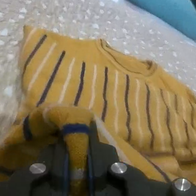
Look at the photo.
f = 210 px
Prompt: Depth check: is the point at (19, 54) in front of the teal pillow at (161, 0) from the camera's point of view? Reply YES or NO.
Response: YES.

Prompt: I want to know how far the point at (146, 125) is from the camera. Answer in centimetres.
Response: It's 29.9 centimetres away.

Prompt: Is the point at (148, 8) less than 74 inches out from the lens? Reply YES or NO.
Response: YES.

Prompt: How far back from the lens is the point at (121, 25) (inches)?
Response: That's 22.0 inches.

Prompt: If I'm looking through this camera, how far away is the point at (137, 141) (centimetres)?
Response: Estimated at 27.5 centimetres.

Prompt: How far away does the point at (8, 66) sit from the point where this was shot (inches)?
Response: 11.4 inches from the camera.

